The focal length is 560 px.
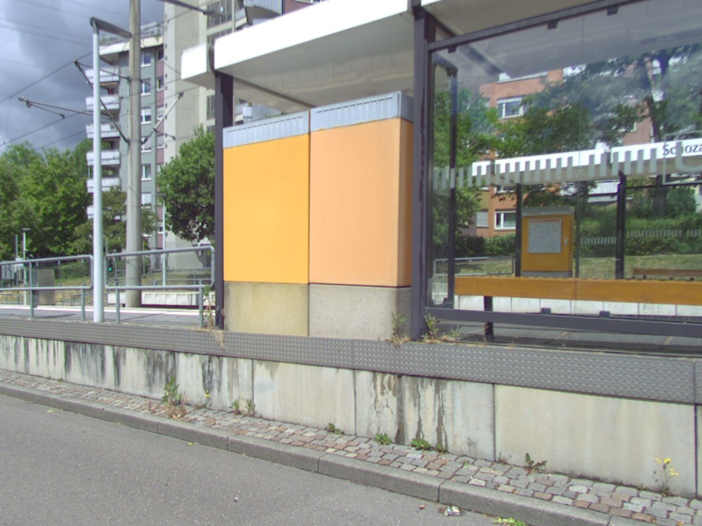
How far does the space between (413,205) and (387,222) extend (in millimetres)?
253

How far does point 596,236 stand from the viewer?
14.4 metres

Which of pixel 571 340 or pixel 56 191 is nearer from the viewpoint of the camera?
pixel 571 340

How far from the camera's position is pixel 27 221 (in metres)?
47.4

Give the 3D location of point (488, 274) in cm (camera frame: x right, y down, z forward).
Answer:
(104, 9, 453)

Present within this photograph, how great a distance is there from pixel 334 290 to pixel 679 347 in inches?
99.1

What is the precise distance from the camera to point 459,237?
4.51 metres

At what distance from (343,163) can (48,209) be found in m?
58.9

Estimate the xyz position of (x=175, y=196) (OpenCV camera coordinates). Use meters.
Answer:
(-9.38, -3.51, 29.33)

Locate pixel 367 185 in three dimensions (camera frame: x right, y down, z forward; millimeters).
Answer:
(131, -632, 4850)

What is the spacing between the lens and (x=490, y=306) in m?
4.41

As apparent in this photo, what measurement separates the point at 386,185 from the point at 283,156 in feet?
3.70

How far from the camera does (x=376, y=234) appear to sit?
15.7 feet

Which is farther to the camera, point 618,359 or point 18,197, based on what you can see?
point 18,197

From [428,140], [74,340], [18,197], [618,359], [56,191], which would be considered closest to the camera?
[618,359]

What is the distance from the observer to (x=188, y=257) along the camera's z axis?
171 ft

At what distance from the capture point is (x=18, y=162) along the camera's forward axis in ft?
223

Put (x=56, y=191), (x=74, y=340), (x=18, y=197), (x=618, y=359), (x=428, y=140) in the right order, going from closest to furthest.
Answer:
(x=618, y=359) < (x=428, y=140) < (x=74, y=340) < (x=18, y=197) < (x=56, y=191)

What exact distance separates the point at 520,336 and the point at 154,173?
54.8 m

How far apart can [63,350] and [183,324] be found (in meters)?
2.54

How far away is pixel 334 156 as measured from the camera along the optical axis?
16.3 ft

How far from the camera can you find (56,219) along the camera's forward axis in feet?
184

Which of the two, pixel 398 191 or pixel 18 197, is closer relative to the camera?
pixel 398 191
